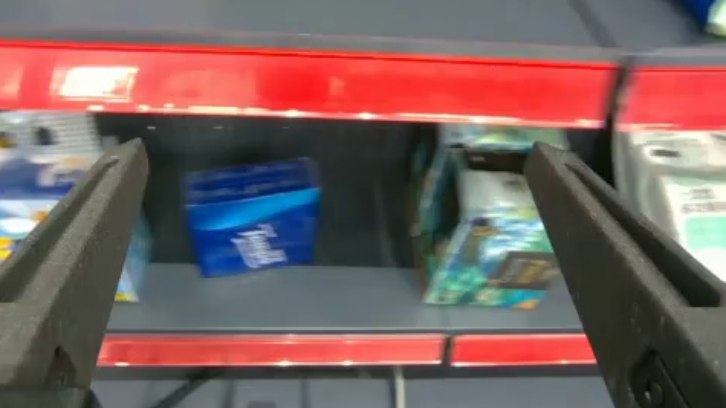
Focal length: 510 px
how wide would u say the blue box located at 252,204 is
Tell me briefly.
Around 14.5 cm, I'd say.
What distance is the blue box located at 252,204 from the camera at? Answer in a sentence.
The depth is 55.6 cm.
